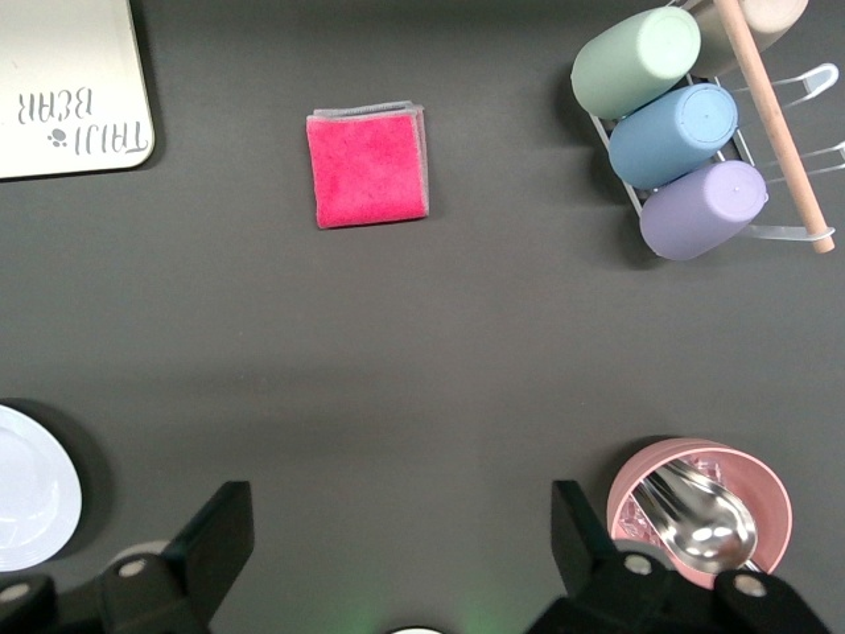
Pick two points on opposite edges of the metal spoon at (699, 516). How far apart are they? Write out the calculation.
True size ≈ 9.0 cm
Edge pixels: (669, 547), (726, 490)
Apparent size = √((726 − 669)² + (547 − 490)²) = 81 px
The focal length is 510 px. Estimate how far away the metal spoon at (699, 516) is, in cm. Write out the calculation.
Depth = focal length × true size / apparent size = 510 × 9.0 / 81 = 56.7 cm
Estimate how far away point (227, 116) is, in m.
0.546
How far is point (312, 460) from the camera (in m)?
0.627
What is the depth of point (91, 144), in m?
0.548
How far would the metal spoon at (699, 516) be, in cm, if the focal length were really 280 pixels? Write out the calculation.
Depth = focal length × true size / apparent size = 280 × 9.0 / 81 = 31.1 cm
